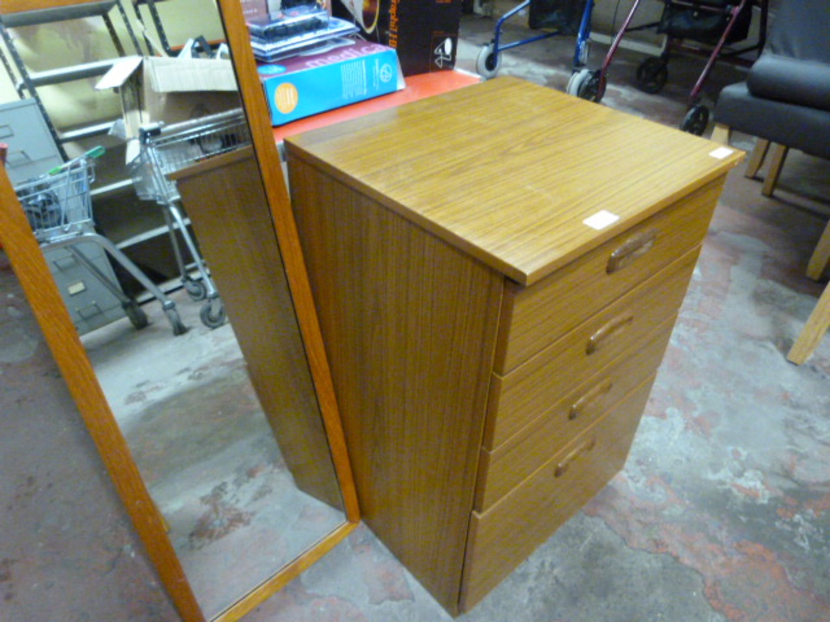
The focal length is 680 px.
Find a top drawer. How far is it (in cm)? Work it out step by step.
Position in the image: (598, 277)
Endpoints: (496, 350), (721, 186)
Apparent size = √((721 - 496)² + (350 - 186)²) = 278 px
Actual size ≈ 35.5 cm
Depth = focal length × actual size / apparent size = 680 × 35.5 / 278 = 86.8 cm
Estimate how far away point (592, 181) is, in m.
0.868
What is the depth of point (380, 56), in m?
1.191
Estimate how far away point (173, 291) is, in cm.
128.3
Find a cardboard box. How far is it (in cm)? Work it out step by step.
Position in the image: (330, 80)
Endpoints: (266, 95), (397, 64)
Apparent size = √((397 - 266)² + (95 - 64)²) = 135 px
Actual size ≈ 22.8 cm
Depth = focal length × actual size / apparent size = 680 × 22.8 / 135 = 114.8 cm
